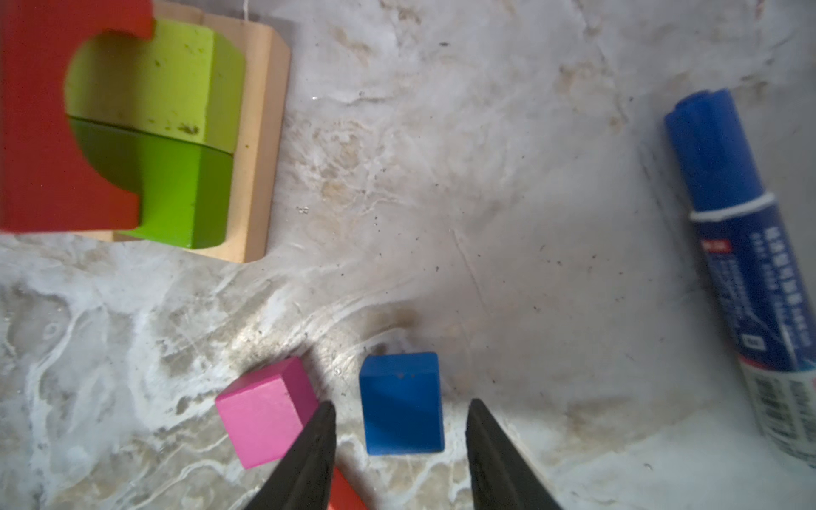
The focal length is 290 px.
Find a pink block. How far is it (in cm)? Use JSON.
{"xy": [267, 404], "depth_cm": 10.7}
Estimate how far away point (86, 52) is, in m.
0.08
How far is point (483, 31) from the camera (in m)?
0.10
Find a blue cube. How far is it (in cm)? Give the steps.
Position in the image: (400, 392)
Edge pixels: (362, 407), (441, 401)
Apparent size = sqrt((441 - 362)^2 + (407 - 401)^2) = 79 px
Real size: about 2.8 cm
Depth = focal length * real size / apparent size = 290 * 2.8 / 79 = 10.3 cm
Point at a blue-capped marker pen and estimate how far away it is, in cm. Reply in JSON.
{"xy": [735, 216], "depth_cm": 8.8}
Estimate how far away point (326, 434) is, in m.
0.08
